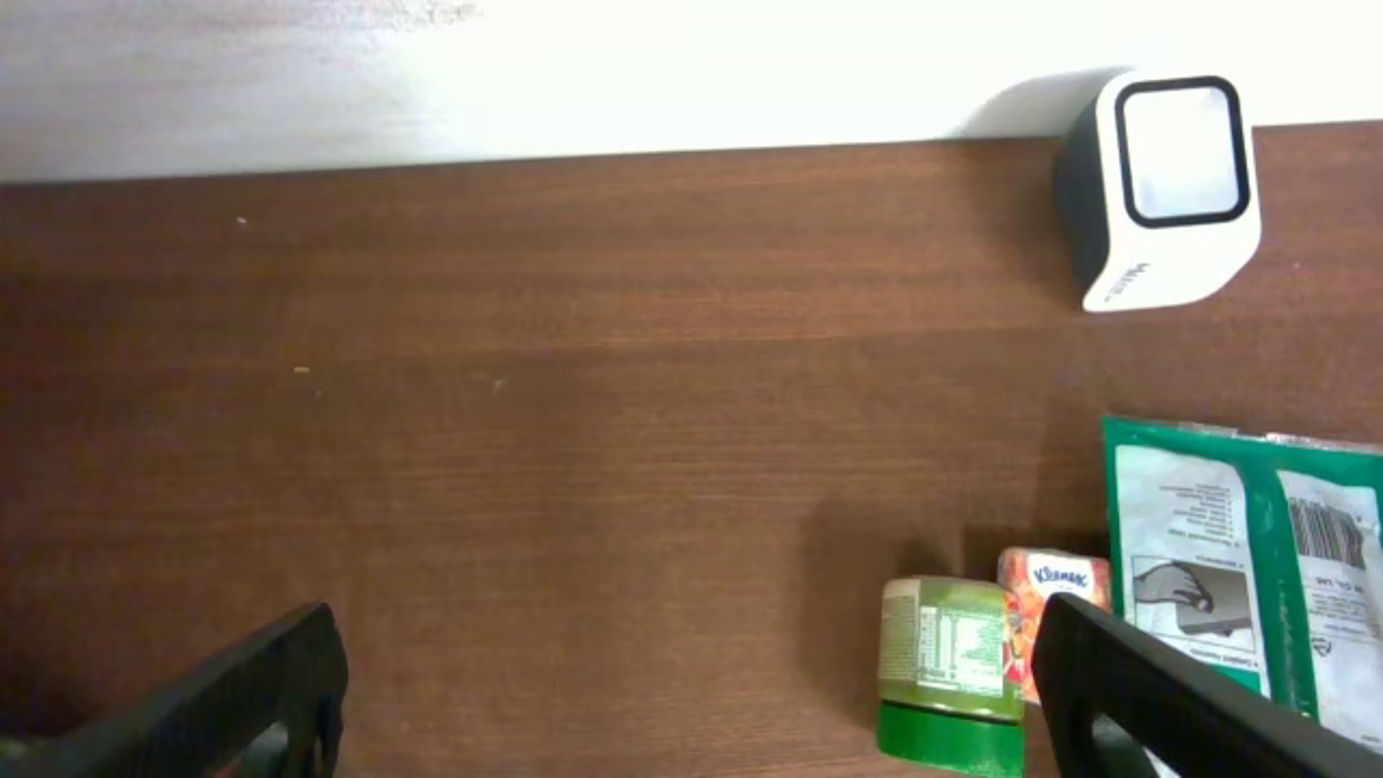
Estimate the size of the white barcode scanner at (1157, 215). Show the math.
Real size ~ 14.0 cm
Opposite edges: (1142, 73), (1168, 305)
Size in pixels = sqrt((1168 - 1142)**2 + (305 - 73)**2) = 233 px
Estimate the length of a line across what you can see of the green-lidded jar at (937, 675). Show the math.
Real size ~ 6.0 cm
Opposite edges: (879, 674), (1015, 678)
Size in pixels = sqrt((1015 - 879)**2 + (678 - 674)**2) = 136 px
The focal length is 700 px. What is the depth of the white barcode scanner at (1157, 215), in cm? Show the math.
Depth = focal length * real size / size in pixels = 700 * 14.0 / 233 = 42.1 cm
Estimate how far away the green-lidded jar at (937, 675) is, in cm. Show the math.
Depth = focal length * real size / size in pixels = 700 * 6.0 / 136 = 30.9 cm
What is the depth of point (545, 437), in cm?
42.7
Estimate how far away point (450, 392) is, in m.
0.438
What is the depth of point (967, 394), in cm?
43.3
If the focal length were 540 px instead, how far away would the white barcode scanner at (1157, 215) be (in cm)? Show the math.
Depth = focal length * real size / size in pixels = 540 * 14.0 / 233 = 32.4 cm
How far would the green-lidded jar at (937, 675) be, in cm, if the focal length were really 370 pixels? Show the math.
Depth = focal length * real size / size in pixels = 370 * 6.0 / 136 = 16.3 cm
